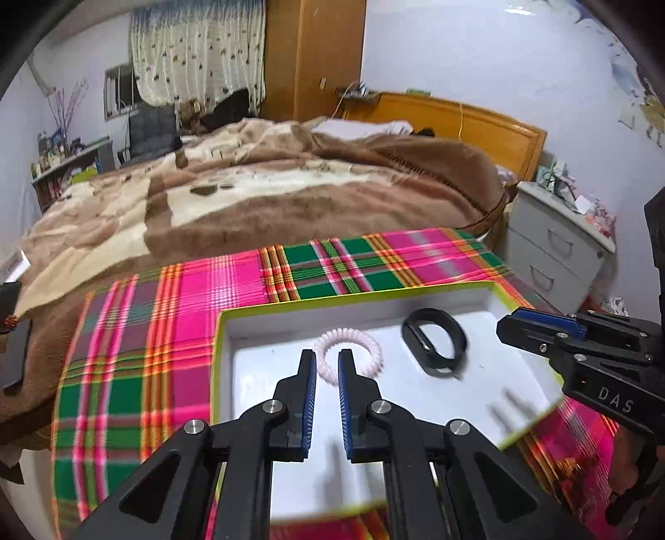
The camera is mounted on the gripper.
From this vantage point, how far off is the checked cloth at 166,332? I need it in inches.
8.0 in.
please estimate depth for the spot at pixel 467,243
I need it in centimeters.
37.3 cm.
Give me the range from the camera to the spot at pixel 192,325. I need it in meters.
0.213 m.
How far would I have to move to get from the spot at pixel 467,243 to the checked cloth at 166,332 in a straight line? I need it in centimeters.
43.4 cm.
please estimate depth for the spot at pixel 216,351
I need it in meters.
0.161 m.
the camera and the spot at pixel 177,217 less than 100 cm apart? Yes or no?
Yes.
